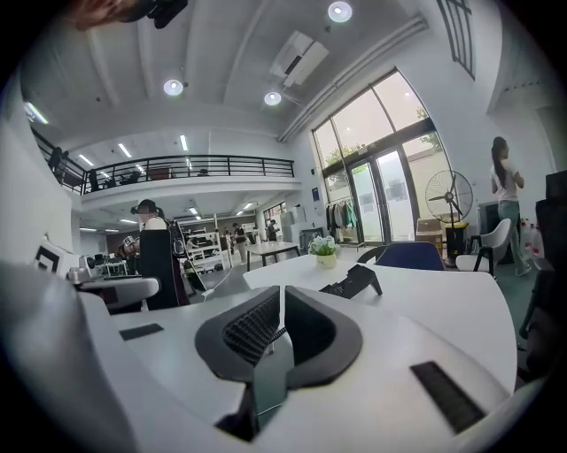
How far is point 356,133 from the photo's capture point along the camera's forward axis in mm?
3150

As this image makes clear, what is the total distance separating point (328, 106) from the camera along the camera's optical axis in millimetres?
3399

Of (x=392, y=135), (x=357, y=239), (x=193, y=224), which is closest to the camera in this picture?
(x=392, y=135)

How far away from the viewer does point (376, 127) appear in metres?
2.648

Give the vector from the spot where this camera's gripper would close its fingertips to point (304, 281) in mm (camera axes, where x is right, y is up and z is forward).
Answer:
(107, -243, 512)

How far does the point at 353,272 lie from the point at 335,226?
11.661 feet

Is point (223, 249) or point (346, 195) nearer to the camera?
point (346, 195)

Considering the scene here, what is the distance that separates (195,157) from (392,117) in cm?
570.1

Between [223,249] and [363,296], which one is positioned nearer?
[363,296]

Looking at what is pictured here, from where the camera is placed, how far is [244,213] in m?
6.006

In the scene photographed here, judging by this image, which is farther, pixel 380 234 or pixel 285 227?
pixel 285 227

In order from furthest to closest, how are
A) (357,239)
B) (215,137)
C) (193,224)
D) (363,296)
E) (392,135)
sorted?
(193,224) > (215,137) > (357,239) > (392,135) > (363,296)

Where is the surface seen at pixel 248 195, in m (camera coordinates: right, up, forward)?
(-1.389, 1.034, 5.103)

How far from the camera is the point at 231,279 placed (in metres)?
2.905

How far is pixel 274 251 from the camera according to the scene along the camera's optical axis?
1710 millimetres

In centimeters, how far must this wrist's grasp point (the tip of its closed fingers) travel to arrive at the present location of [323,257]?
69.4

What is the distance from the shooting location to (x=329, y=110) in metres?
3.526

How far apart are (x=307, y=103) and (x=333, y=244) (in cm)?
491.1

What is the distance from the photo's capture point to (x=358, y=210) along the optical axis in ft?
11.587

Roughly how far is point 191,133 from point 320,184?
5109 millimetres

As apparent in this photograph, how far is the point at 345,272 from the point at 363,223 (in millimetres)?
3437

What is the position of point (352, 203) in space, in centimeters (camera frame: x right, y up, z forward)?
(192.2, 51.8, 351.8)

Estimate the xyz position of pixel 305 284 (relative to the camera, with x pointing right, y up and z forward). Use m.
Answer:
(0.099, -0.294, 0.584)

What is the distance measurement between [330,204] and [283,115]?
4.310 metres

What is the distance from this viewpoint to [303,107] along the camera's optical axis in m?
3.896

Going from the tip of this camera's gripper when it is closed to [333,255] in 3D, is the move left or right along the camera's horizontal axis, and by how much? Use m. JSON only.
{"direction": "right", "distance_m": 0.298}

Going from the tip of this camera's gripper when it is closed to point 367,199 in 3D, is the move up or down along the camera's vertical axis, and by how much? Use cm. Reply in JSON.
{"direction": "up", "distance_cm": 65.1}
